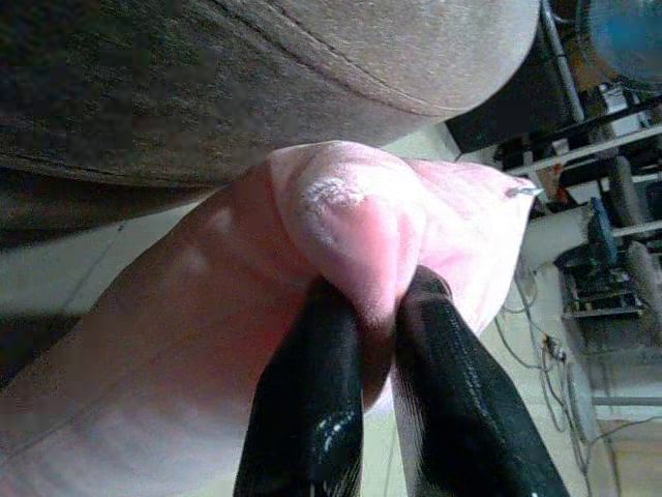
- Find the pink fabric. Give the pixel, then the depth in centimeters.
- (342, 206), 7.2 centimetres
